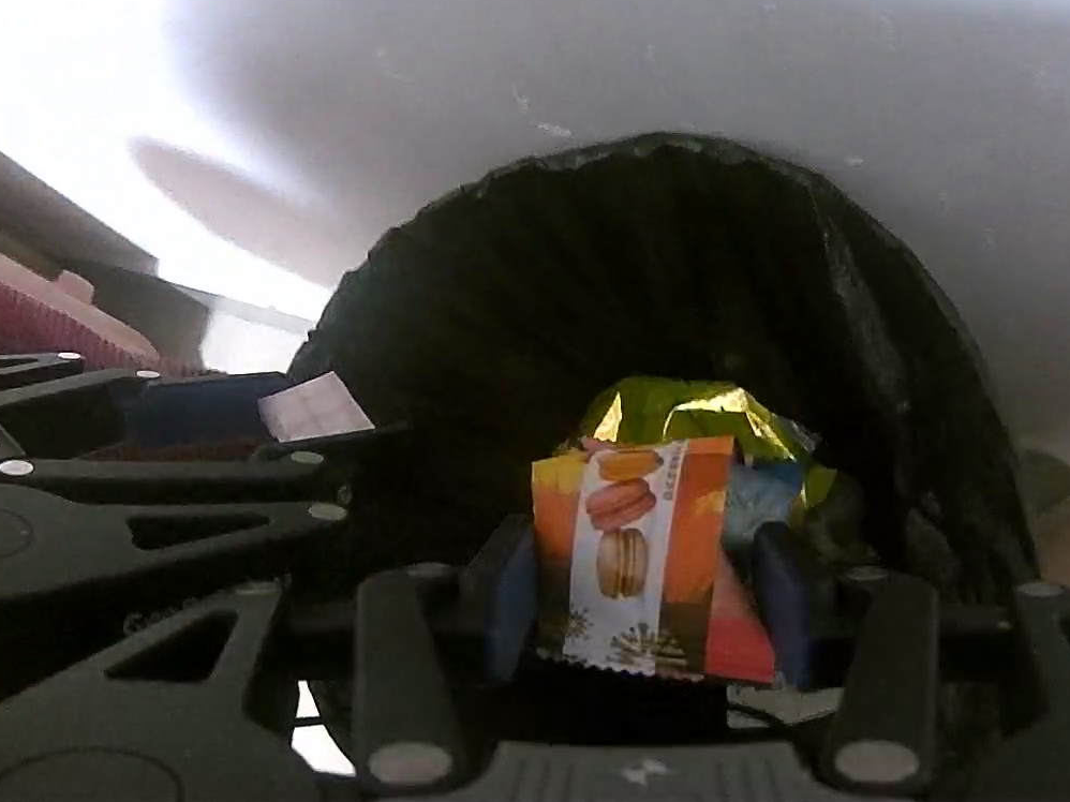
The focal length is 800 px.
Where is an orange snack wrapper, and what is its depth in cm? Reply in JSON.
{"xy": [640, 589], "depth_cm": 12.7}
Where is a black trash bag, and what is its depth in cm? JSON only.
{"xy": [562, 275], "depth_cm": 33.4}
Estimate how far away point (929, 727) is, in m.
0.061
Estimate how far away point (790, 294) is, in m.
0.296
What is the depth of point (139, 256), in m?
0.703
